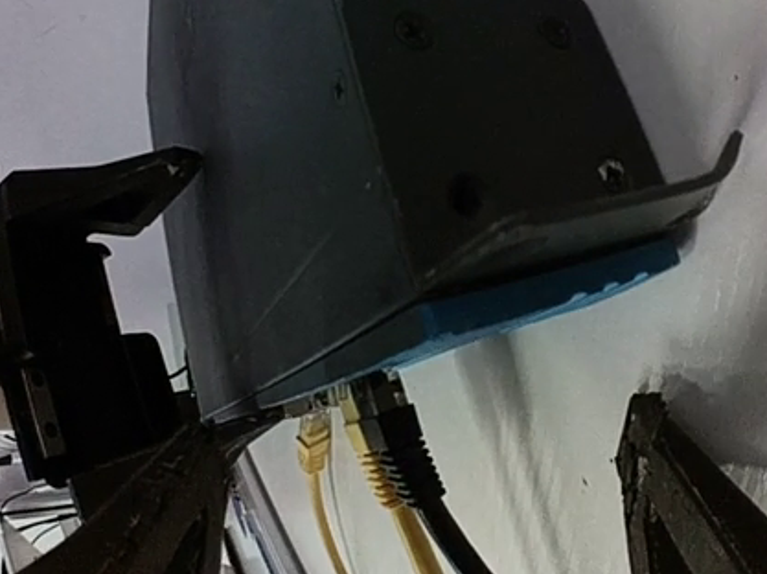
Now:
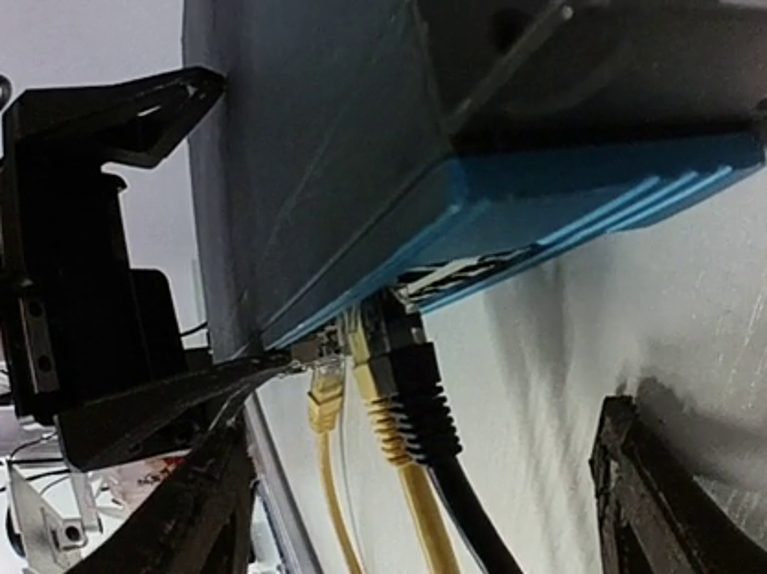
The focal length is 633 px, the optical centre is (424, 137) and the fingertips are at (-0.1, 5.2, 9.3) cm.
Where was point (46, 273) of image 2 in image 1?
[46, 345]
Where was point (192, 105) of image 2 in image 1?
[172, 182]
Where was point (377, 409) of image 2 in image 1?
[369, 461]
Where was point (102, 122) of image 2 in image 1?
[88, 200]
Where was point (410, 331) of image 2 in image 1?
[392, 395]
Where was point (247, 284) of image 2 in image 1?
[238, 348]
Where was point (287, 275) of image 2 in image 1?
[281, 352]
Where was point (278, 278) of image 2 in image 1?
[272, 352]
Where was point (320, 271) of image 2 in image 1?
[314, 356]
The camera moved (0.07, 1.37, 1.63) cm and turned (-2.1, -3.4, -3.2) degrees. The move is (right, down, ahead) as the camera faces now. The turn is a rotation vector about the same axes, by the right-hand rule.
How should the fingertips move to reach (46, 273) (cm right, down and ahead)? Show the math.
Same point in image 1: (46, 345)
Lens distortion: too large to triangulate
Depth ≈ 19.6 cm
Right of the camera ≈ -13.6 cm
Down from the camera ≈ 4.9 cm
From the fingertips = (right, down, depth) - fingertips = (-13.6, 4.9, 19.6) - (-0.1, 5.2, 9.3) = (-13.5, -0.3, 10.3) cm
Between the fingers? no
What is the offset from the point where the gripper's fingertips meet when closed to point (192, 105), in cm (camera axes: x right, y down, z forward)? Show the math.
Same point in image 1: (172, 182)
Lens distortion: too large to triangulate
Depth ≈ 21.0 cm
Right of the camera ≈ -8.1 cm
Down from the camera ≈ -1.1 cm
From the fingertips = (right, down, depth) - fingertips = (-8.1, -1.1, 21.0) - (-0.1, 5.2, 9.3) = (-8.0, -6.3, 11.7) cm
Between the fingers? no
